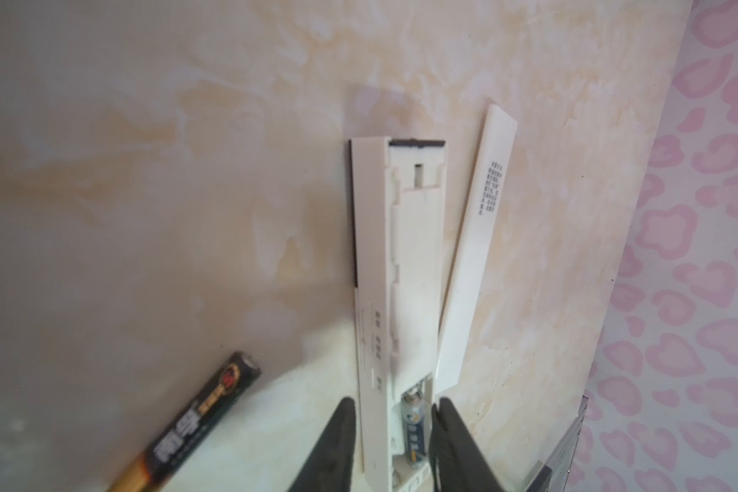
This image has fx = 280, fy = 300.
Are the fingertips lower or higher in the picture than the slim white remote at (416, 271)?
In the picture, the fingertips appear lower than the slim white remote at (416, 271).
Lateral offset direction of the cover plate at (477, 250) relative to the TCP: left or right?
Hmm, right.
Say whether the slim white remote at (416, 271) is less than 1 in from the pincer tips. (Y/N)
N
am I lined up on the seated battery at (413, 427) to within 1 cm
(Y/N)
N
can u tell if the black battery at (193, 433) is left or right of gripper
Going by the photo, left.
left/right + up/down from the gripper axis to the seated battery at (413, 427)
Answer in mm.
The sideways and vertical offset from the gripper's axis to the seated battery at (413, 427) is 10 mm to the right and 35 mm down.
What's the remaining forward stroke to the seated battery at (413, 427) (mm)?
The seated battery at (413, 427): 20 mm.
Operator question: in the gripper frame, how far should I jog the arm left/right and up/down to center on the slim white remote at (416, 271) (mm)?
You'd move 9 mm to the right and 37 mm up.
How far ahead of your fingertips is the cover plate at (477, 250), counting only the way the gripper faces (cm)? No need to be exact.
Close to 8 cm.
